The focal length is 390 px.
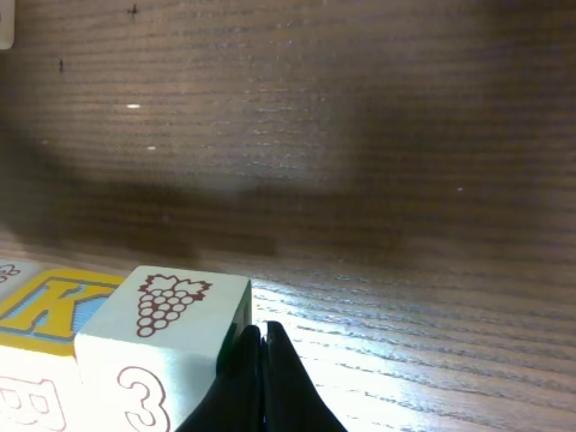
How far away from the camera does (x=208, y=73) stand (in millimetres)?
134

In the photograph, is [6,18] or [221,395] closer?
[221,395]

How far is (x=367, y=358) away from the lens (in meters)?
0.13

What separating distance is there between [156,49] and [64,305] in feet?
0.31

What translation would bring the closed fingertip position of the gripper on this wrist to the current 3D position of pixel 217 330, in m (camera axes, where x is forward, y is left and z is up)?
(-0.013, 0.006, 0.010)

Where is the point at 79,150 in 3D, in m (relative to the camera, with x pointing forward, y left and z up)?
(0.147, 0.082, 0.026)

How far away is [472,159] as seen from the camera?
121 mm

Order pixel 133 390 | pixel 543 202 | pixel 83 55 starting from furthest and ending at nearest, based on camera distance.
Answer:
1. pixel 83 55
2. pixel 543 202
3. pixel 133 390

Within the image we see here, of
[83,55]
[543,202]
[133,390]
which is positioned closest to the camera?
[133,390]

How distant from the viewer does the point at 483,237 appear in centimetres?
12.2

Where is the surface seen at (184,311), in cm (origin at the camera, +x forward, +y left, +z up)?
(8.6, 2.4, -2.2)

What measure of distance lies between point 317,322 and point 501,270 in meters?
0.06

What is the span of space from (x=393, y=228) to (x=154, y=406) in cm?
8.5

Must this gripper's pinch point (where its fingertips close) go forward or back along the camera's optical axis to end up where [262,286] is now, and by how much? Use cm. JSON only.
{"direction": "forward", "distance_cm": 4.2}

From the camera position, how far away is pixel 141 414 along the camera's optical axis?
0.08 metres

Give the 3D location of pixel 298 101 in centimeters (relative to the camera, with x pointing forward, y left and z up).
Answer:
(12.9, -0.3, 3.8)

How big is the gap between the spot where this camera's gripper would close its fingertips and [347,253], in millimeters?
51

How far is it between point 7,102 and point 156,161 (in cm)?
7.5

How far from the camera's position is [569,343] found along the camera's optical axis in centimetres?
12.0

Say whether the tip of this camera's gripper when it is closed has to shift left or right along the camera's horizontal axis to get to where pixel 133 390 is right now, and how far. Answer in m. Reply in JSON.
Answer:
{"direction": "left", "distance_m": 0.024}

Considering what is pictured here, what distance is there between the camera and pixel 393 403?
131mm

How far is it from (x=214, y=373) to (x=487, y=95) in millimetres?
108

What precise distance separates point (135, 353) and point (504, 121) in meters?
0.12

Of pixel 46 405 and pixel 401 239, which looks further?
pixel 401 239

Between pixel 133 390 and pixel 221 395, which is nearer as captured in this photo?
pixel 221 395

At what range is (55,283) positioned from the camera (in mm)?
106

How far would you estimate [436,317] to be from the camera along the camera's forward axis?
126mm
